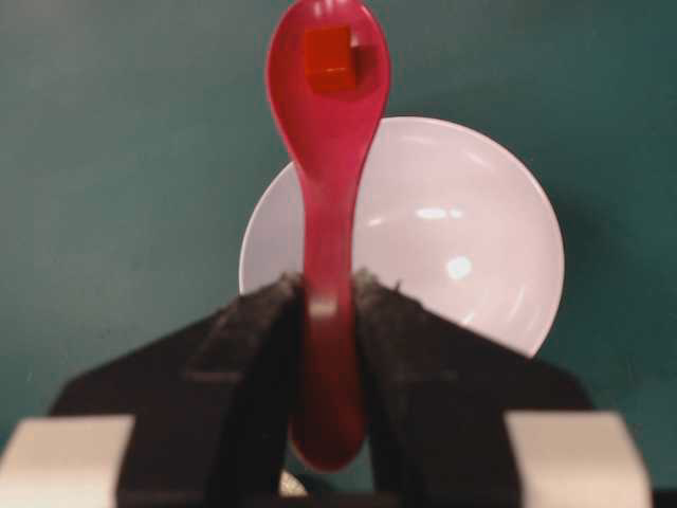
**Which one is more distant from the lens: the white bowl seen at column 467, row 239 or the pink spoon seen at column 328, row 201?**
the white bowl

